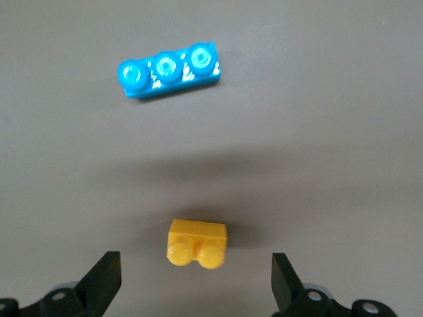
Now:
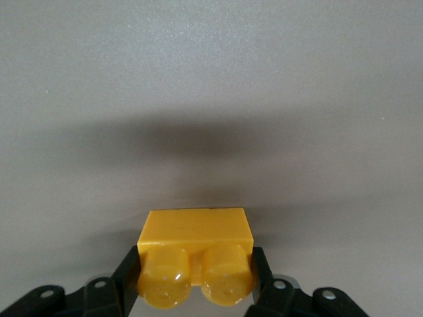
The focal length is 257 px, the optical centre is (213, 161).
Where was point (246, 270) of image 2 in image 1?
[225, 249]
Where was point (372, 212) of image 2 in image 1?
[303, 227]
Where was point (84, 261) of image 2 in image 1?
[138, 249]
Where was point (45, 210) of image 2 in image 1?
[121, 218]
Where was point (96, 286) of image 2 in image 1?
on the gripper
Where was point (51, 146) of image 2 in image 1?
[129, 184]
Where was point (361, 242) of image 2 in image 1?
[299, 245]
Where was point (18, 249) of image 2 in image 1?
[104, 239]
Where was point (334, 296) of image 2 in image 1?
on the gripper
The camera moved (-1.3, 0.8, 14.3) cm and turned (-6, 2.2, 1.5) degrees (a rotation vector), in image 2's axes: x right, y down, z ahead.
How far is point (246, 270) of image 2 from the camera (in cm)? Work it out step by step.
Match in image 1: (225, 249)
Lens distortion: small
Without the rotation = (225, 249) rotated by (6, -2.2, -1.5) degrees = (217, 220)
Parallax in y = 220 - 270 = -50 px
Pixels from centre = 220 - 161 = 59 px
Depth = (focal length * move down - pixels from centre * move ahead) / parallax = (257 * 0.8 - 59 * 14.3) / (-50) = (205.6 - 843.7) / (-50) = -638.1 / (-50) = 12.8 cm
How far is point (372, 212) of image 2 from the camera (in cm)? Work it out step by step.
Match in image 1: (303, 227)
Lens distortion: small
Without the rotation = (303, 227) rotated by (6, -2.2, -1.5) degrees = (292, 196)
Parallax in x = 292 - 372 = -80 px
Pixels from centre = 292 - 213 = 79 px
Depth = (focal length * move right - pixels from centre * move ahead) / parallax = (257 * (-1.3) - 79 * 14.3) / (-80) = (-334.1 - 1129.7) / (-80) = -1463.8 / (-80) = 18.3 cm
